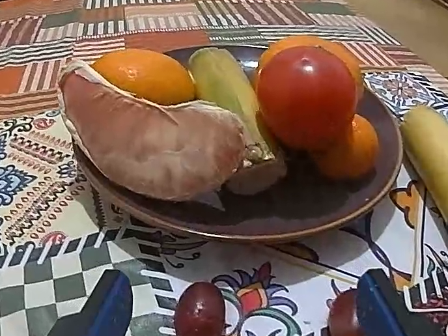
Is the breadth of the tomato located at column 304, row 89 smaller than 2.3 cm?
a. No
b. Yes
a
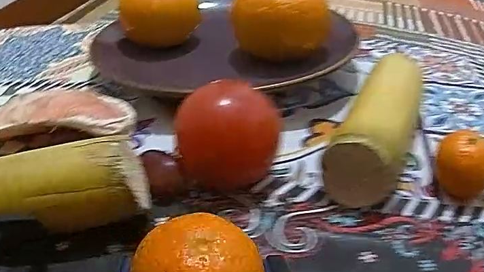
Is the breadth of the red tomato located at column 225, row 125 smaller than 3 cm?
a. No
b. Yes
a
